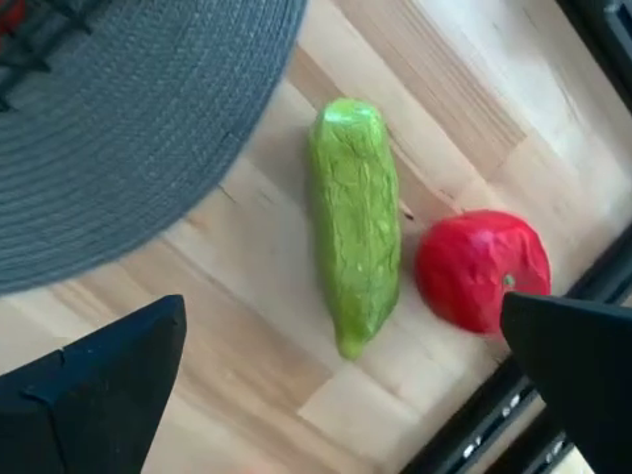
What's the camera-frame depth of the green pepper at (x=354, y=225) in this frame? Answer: 209 millimeters from the camera.
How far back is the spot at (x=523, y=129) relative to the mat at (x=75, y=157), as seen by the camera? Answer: Roughly 60 millimeters.
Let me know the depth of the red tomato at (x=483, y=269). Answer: Maybe 207 millimeters.
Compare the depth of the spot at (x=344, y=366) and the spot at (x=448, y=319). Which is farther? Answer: My answer is the spot at (x=344, y=366).
